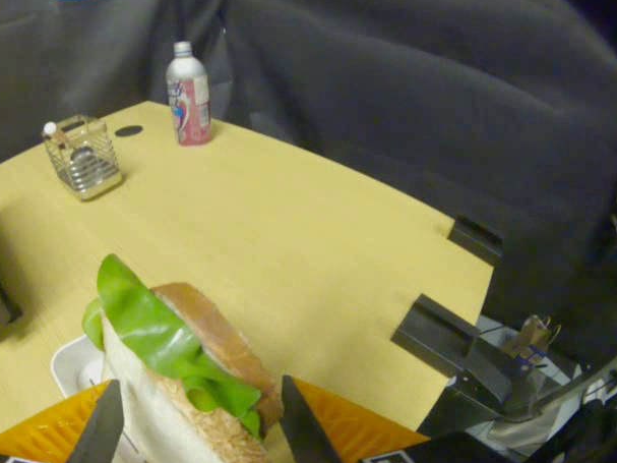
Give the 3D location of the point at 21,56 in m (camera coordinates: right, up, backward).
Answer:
(-0.480, 0.409, -0.363)

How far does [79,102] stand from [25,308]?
1.803 feet

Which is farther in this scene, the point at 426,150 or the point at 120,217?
the point at 426,150

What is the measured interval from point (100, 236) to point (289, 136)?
0.73m

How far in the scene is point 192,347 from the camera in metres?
0.10

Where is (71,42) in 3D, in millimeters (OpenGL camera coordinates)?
(-415, 460, -435)

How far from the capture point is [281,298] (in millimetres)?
302

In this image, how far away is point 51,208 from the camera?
0.33 meters

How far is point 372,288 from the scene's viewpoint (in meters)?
0.34

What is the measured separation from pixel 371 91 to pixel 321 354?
697mm

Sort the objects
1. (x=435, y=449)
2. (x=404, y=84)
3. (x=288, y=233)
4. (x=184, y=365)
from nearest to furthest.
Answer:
1. (x=435, y=449)
2. (x=184, y=365)
3. (x=288, y=233)
4. (x=404, y=84)

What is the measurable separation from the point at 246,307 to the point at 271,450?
144 mm

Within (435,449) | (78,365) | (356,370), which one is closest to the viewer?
(435,449)

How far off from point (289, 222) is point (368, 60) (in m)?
0.56

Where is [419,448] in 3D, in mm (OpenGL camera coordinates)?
(40, -69, -74)

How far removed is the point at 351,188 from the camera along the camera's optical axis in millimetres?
471

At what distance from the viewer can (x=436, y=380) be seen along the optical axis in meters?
0.27

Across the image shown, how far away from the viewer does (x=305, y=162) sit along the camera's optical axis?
1.661 feet

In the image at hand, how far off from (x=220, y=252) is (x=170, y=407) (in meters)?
0.24

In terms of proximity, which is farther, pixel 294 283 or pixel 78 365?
pixel 294 283

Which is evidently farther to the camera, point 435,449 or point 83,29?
point 83,29

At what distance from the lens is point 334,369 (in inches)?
10.15

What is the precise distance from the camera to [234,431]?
0.10 meters
